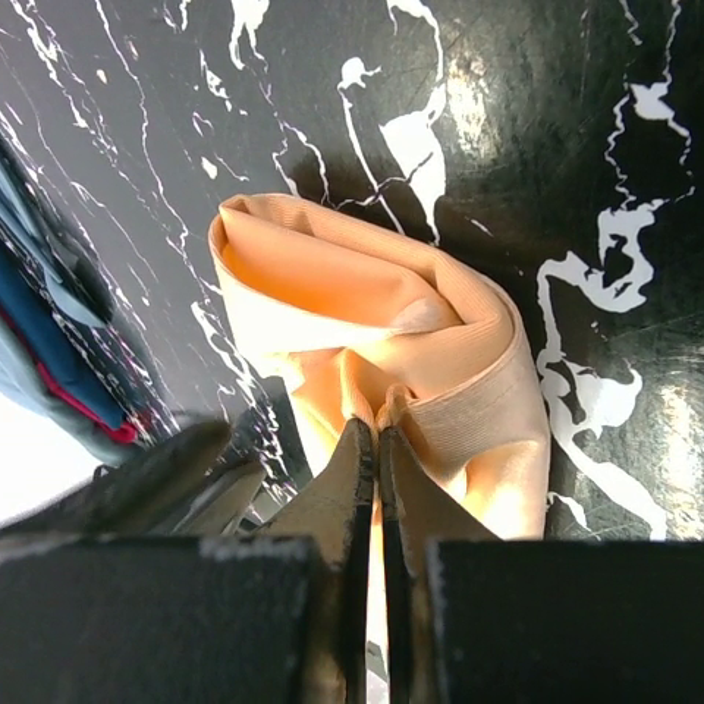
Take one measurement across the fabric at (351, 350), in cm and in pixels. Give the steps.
Actual size: about 8.3 cm
Opposite edges: (226, 307), (546, 419)
Apparent size = sqrt((546 - 226)^2 + (419 - 307)^2) = 339 px
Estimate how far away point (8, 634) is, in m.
0.031
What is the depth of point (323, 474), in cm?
10.5
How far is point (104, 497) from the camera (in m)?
0.126
